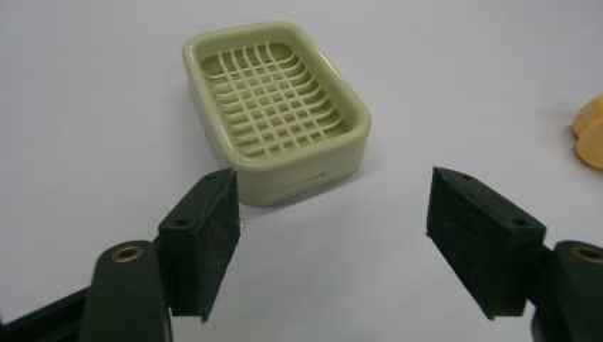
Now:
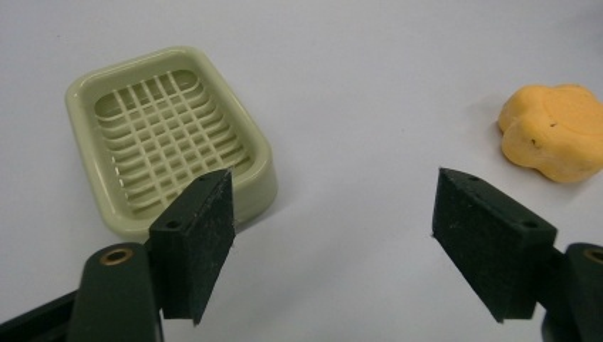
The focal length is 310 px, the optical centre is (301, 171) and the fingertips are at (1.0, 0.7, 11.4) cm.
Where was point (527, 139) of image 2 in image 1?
out of view
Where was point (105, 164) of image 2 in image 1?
[219, 110]
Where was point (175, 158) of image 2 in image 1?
[275, 117]
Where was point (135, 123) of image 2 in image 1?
[237, 83]
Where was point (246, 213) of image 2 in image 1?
[333, 174]
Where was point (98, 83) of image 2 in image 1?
[207, 44]
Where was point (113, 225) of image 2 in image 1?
[233, 160]
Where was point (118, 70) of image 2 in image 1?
[225, 35]
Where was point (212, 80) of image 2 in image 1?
[312, 52]
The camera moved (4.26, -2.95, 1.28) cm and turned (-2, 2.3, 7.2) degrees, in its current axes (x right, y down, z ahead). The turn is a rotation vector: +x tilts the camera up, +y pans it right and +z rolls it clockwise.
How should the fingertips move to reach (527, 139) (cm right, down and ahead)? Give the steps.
Match in image 1: out of view, so can't triangulate
Depth ≈ 17.8 cm
Right of the camera = (x - centre x) · depth / focal length = (527 - 301) · 17.8 / 310 = 13.0 cm
Down from the camera = (y - centre y) · depth / focal length = (139 - 171) · 17.8 / 310 = -1.8 cm
Offset = (right, down, depth) - fingertips = (13.0, -1.8, 17.8) - (1.0, 0.7, 11.4) = (12.0, -2.5, 6.4) cm
Between the fingers? no
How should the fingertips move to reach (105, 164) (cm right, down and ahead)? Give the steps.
Match in image 1: (219, 110)
Lens distortion: small
Corrected for the turn = (219, 110) rotated by (2, -2.3, -7.2) degrees = (197, 110)
Parallax in x = 197 - 105 = 92 px
Pixels from centre = 197 - 301 = -104 px
Depth = (focal length · move right - pixels from centre · move ahead) / parallax = (310 · 4.26 - (-104) · 1.28) / 92 = (1320.6 - (-133.12)) / 92 = 1453.72 / 92 = 15.8 cm
Right of the camera = (x - centre x) · depth / focal length = (105 - 301) · 15.8 / 310 = -10.0 cm
Down from the camera = (y - centre y) · depth / focal length = (164 - 171) · 15.8 / 310 = -0.4 cm
Offset = (right, down, depth) - fingertips = (-10.0, -0.4, 15.8) - (1.0, 0.7, 11.4) = (-11.0, -1.1, 4.4) cm
Between the fingers? no
